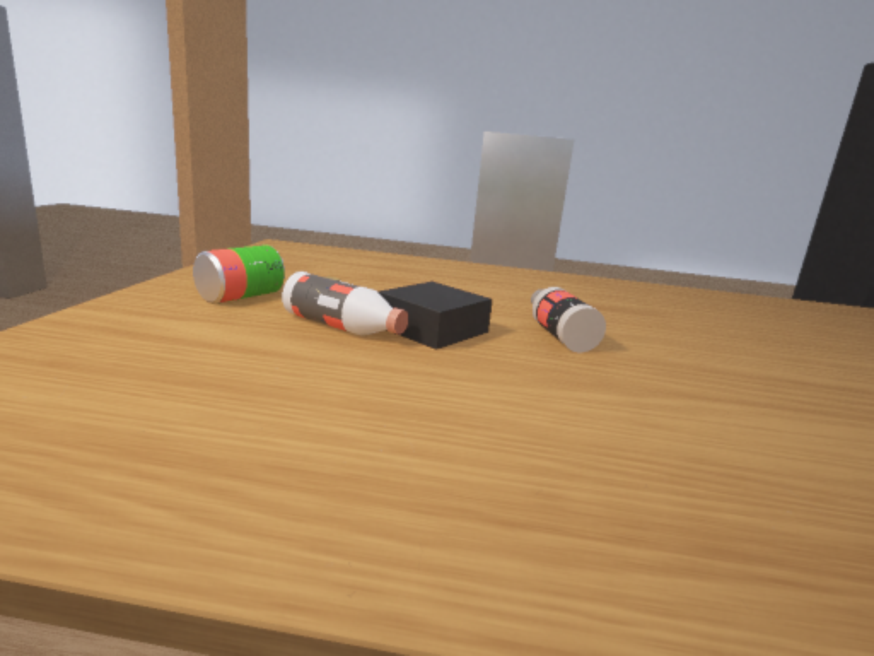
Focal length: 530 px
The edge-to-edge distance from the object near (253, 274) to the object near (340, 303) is 2.9 inches.
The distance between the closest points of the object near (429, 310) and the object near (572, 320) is 2.9 inches.
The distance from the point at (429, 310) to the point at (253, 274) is 11.0 inches.
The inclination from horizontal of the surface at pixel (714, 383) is 0°.
